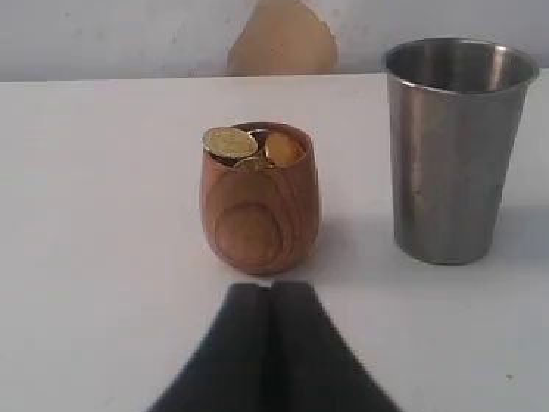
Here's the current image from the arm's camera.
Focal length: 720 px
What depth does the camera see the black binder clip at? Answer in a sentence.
This photo doesn't show any black binder clip.
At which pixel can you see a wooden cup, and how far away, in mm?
(x=256, y=197), 417mm
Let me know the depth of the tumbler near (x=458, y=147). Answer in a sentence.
It's 406mm away.
